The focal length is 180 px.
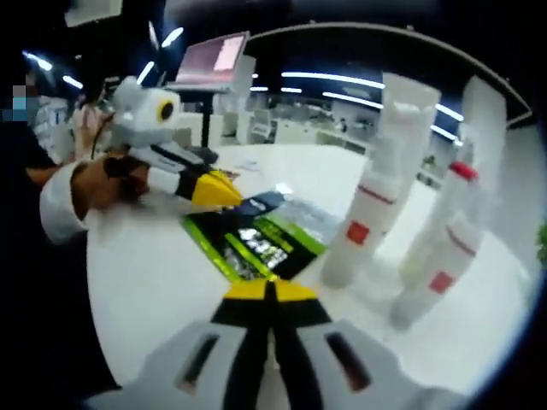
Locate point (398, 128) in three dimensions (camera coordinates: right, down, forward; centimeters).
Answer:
(10.9, -6.4, 11.6)

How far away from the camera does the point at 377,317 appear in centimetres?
10.9

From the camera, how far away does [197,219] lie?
18.6 cm

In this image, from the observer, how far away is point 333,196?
0.318m

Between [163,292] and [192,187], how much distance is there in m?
0.103

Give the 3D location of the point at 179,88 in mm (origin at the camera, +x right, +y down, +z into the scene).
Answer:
(-228, -284, 332)

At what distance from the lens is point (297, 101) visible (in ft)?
15.289

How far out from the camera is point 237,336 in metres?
0.057

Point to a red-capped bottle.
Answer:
(445,213)

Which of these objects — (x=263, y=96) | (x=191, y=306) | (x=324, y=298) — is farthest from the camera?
(x=263, y=96)

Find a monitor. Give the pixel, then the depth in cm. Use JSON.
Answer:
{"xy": [214, 60], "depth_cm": 48.0}

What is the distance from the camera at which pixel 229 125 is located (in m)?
4.122

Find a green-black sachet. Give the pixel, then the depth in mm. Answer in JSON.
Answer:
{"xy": [256, 248], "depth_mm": 167}

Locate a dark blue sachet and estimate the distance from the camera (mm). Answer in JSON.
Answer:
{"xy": [261, 203], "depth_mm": 244}

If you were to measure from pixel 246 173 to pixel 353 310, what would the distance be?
291 millimetres

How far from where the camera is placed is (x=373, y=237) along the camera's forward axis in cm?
10.9

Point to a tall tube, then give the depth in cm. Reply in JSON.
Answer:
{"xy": [381, 201], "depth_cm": 9.7}

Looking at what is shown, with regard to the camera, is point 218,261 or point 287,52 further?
point 287,52

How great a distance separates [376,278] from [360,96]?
5568 millimetres

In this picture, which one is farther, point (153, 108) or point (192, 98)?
point (192, 98)

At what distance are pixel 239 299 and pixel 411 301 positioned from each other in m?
0.171

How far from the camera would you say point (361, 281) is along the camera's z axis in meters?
0.146

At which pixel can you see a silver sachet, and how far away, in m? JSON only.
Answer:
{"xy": [305, 219], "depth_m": 0.231}
